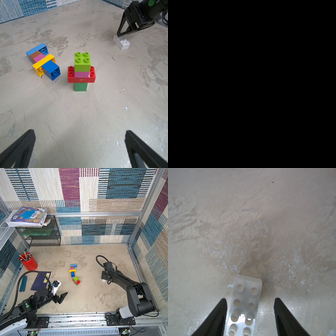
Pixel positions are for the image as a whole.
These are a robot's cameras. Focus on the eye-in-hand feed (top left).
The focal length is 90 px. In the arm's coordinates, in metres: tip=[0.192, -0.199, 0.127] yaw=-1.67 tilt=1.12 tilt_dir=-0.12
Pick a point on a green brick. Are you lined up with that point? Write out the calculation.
Green brick: at (81, 87)
Where the gripper would land if lowered vertically: (79, 145)
Gap right in the picture ≈ 0.003 m
Gap up in the picture ≈ 0.115 m
Picture right, in the arm's axes = (cos(yaw), sin(yaw)) = (cos(-1.67), sin(-1.67)) = (-0.099, -0.995)
Picture up, in the arm's axes = (-sin(yaw), cos(yaw)) = (0.995, -0.099)
Move = gap right · picture right + gap up · picture up = 0.003 · (-0.099, -0.995) + 0.115 · (0.995, -0.099) = (0.114, -0.014) m
Goal = tip + move = (0.192, -0.199) + (0.114, -0.014) = (0.306, -0.213) m
Length of the move = √(0.114² + (-0.014)²) = 0.115 m
Lined up (within 0.02 m)? 0.115 ≥ 0.02, so no
